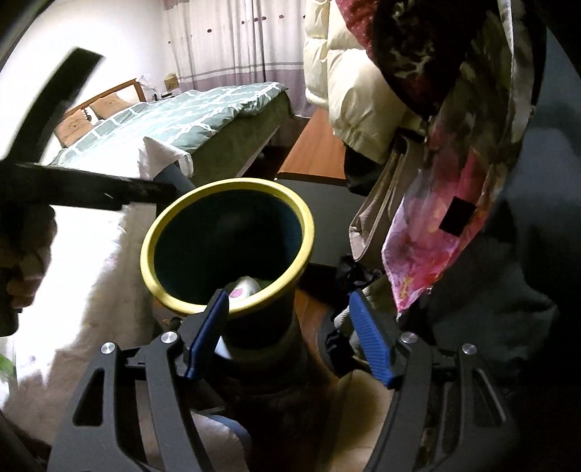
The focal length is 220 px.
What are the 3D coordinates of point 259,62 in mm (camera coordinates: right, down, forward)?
(-375, -2272, 2228)

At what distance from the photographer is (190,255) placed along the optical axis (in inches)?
14.19

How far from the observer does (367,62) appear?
0.162 meters

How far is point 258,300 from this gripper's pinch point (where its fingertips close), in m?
0.089

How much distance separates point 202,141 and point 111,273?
88.0 cm

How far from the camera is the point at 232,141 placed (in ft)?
3.804

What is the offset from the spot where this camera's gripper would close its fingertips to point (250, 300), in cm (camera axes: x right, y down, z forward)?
(-3.8, 2.5, 8.1)

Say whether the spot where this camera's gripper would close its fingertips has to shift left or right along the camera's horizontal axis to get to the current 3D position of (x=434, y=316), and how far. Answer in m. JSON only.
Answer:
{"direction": "right", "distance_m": 0.117}

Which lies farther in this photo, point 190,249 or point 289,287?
point 190,249

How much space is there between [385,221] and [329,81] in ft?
0.629

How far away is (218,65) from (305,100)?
53.87 inches

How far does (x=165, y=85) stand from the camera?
256.3 cm

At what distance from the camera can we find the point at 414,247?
7.13 inches

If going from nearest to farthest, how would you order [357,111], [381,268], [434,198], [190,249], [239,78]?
[434,198], [357,111], [381,268], [190,249], [239,78]

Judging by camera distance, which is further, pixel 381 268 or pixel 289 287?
pixel 381 268

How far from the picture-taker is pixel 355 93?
0.188 metres

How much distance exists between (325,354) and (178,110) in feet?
6.172

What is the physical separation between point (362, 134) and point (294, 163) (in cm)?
43.8

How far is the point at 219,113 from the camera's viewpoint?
104.7 cm

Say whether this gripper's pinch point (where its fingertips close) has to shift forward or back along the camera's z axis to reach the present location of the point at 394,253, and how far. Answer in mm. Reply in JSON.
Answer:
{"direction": "forward", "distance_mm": 76}

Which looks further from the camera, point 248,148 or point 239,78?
point 239,78

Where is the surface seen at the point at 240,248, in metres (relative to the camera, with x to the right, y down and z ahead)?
(-0.091, 0.020, 0.424)

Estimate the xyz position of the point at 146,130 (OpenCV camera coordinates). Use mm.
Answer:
(-949, -719, 1151)

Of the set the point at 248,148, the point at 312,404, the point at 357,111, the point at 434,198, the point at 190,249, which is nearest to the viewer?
the point at 434,198

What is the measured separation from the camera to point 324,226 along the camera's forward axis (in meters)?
0.654

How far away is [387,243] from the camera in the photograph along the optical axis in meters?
0.212

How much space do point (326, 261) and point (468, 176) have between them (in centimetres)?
63.6
